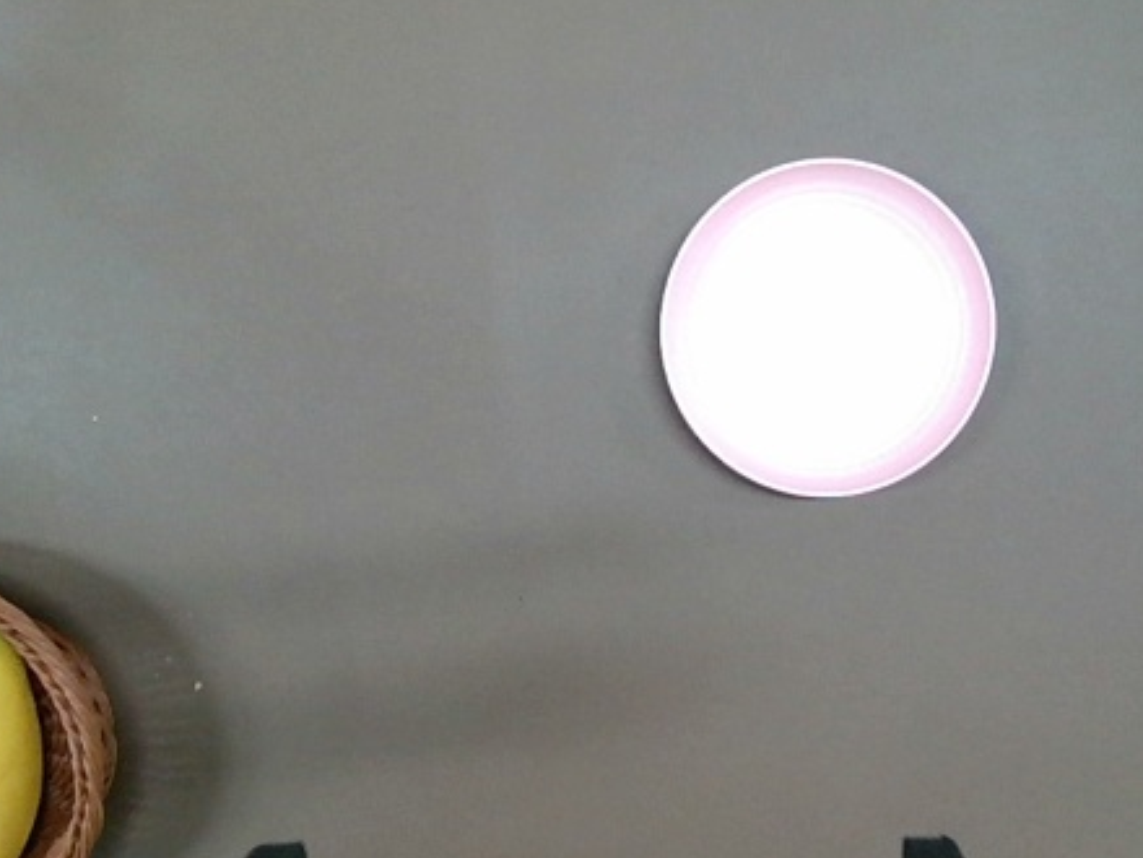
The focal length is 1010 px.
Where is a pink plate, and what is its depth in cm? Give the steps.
Location: (827, 302)
Edge pixels: (827, 159), (827, 495)
Apparent size = 495 - 159 = 336 px
Real size ≈ 19.6 cm
Depth = focal length × real size / apparent size = 1010 × 19.6 / 336 = 58.9 cm
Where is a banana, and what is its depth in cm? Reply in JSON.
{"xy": [1, 744], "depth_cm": 58.6}
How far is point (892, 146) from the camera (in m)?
0.600
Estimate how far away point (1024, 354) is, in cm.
61.3
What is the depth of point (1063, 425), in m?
0.618
